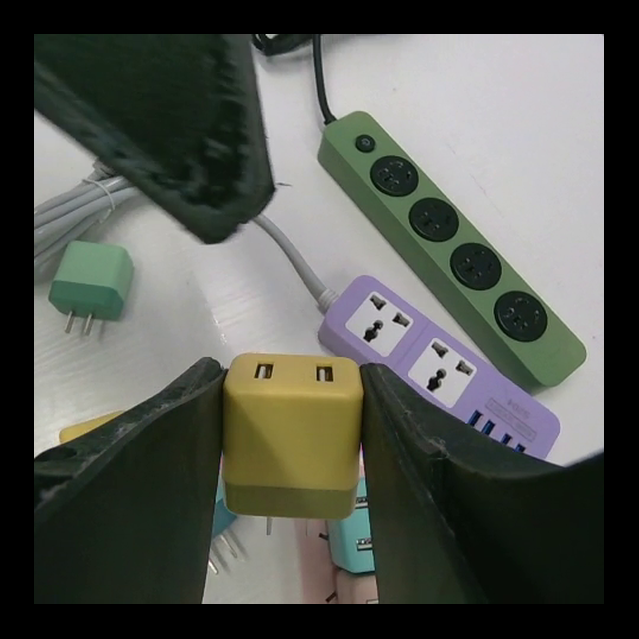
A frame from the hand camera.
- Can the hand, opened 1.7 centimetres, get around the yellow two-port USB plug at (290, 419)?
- no
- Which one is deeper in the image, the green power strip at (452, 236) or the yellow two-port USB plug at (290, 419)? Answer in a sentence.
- In this photo, of the yellow two-port USB plug at (290, 419) and the green power strip at (452, 236), the more distant one is the green power strip.
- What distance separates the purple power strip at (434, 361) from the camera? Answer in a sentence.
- The camera is separated from the purple power strip at (434, 361) by 29.1 centimetres.
